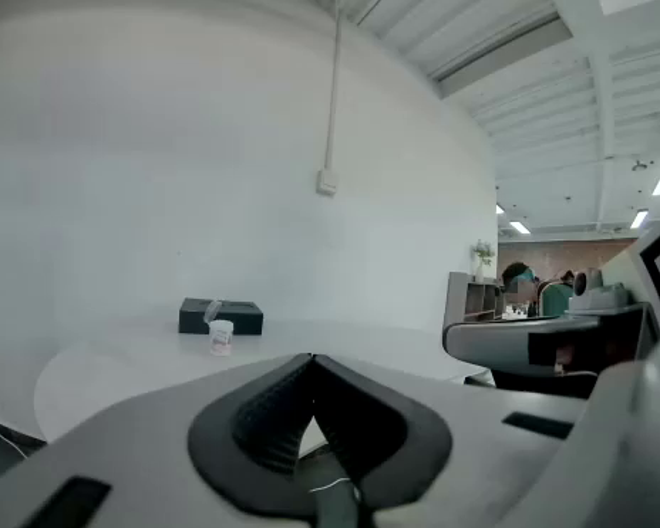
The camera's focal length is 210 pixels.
<question>Depth reading at the container at pixel (x=222, y=336)?</question>
<answer>Roughly 42.8 cm.</answer>
<question>Give an estimate of the distance between pixel (x=377, y=333) and the container at pixel (x=222, y=336).</question>
<answer>Close to 58.0 cm.</answer>
<question>Pixel (x=299, y=221) or pixel (x=448, y=103): which one is nearer the camera?</question>
<answer>Pixel (x=299, y=221) is closest.</answer>
<question>For this image, is the camera closer to pixel (x=377, y=333) or not, when compared with pixel (x=127, y=350)? Reply YES or NO.</question>
<answer>NO.</answer>
<question>Q: distance between pixel (x=389, y=118) and pixel (x=396, y=336)?</question>
<answer>About 114.8 cm, straight-line.</answer>
<question>Need the closer of pixel (x=389, y=118) and pixel (x=231, y=279) to the camera.</question>
<answer>The nearer one is pixel (x=231, y=279).</answer>
